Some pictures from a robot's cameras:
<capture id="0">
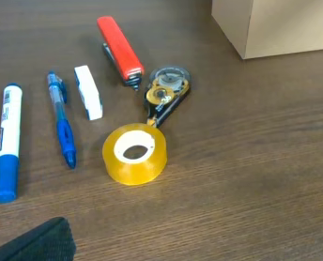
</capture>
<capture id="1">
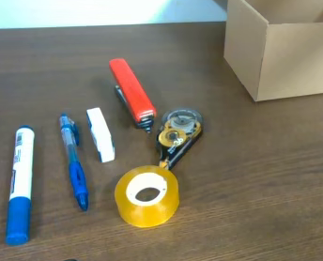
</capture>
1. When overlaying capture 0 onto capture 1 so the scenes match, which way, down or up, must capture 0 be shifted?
down
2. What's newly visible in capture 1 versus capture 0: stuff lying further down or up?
up
